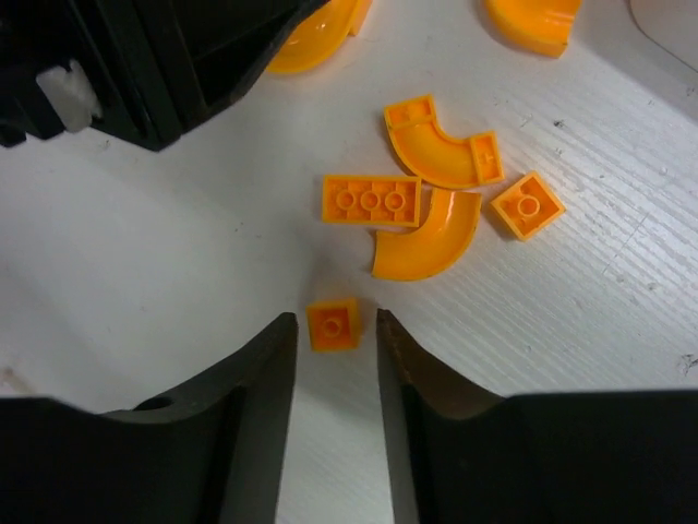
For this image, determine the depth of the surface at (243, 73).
8.5 cm
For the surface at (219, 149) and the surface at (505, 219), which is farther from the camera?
the surface at (219, 149)
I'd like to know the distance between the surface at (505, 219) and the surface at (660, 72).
6.4 cm
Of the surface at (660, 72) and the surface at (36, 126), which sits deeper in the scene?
the surface at (660, 72)
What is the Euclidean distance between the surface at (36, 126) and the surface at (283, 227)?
9.7 cm
